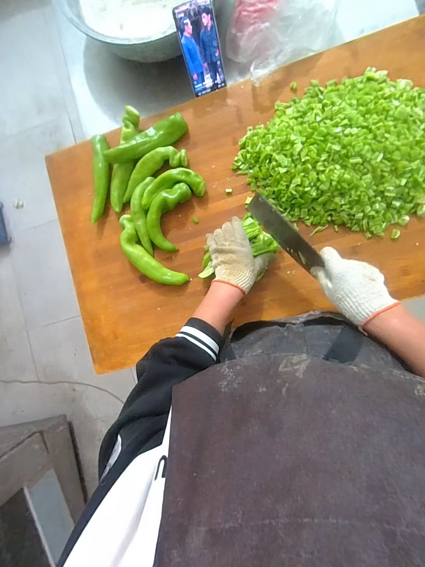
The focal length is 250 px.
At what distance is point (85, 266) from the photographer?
1.978 feet

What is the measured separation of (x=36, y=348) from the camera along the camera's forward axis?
60.66 inches

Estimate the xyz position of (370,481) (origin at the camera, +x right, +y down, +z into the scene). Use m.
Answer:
(0.099, 0.124, 0.157)

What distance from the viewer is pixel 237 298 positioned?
43.4cm

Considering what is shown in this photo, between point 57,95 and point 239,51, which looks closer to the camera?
point 239,51

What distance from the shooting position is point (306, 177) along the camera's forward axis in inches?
19.35

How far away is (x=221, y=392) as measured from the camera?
0.246 m

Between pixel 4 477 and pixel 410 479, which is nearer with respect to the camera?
pixel 410 479

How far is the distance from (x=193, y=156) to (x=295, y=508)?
0.601 metres

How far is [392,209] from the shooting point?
19.84 inches

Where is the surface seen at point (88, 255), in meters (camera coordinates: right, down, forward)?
(-0.297, -0.067, 0.604)

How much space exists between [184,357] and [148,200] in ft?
1.131

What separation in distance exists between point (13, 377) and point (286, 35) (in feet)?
6.664

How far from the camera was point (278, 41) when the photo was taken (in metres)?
0.522

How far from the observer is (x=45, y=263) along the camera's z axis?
158.1 centimetres

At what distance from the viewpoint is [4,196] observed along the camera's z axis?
1571 millimetres

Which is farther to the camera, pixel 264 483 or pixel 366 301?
pixel 366 301

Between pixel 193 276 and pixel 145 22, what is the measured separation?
0.559 metres

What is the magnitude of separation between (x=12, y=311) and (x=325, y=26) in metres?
1.929

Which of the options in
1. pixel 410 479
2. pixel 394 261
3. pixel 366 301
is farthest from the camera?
pixel 394 261

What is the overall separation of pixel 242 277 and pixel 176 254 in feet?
0.635

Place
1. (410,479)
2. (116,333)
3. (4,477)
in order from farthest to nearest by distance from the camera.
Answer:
(4,477) > (116,333) > (410,479)

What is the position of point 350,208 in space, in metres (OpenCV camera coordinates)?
(0.273, -0.147, 0.495)
